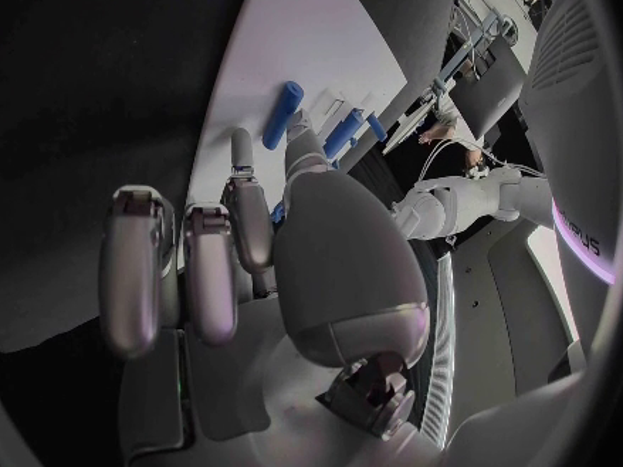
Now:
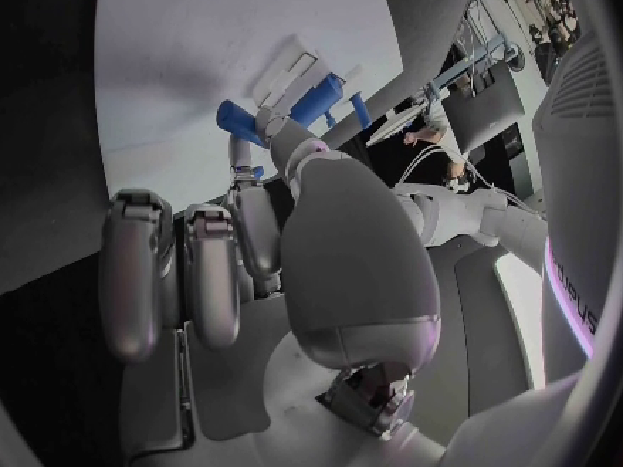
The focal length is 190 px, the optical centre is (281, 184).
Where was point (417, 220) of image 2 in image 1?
[438, 212]
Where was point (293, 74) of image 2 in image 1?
[327, 115]
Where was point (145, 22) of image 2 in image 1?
[240, 98]
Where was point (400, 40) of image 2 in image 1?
[400, 62]
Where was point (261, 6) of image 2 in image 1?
[307, 76]
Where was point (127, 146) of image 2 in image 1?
[206, 187]
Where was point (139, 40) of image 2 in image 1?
[234, 110]
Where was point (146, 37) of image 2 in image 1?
[239, 108]
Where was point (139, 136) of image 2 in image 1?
[217, 178]
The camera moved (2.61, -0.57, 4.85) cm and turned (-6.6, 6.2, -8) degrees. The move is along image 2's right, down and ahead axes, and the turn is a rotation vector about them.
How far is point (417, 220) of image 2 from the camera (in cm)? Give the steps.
Same point in image 1: (438, 212)
Lens distortion: too large to triangulate
Depth by eye: about 29.5 cm
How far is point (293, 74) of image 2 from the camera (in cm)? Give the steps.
Same point in image 1: (327, 115)
Lens distortion: too large to triangulate
Depth by eye: about 12.8 cm
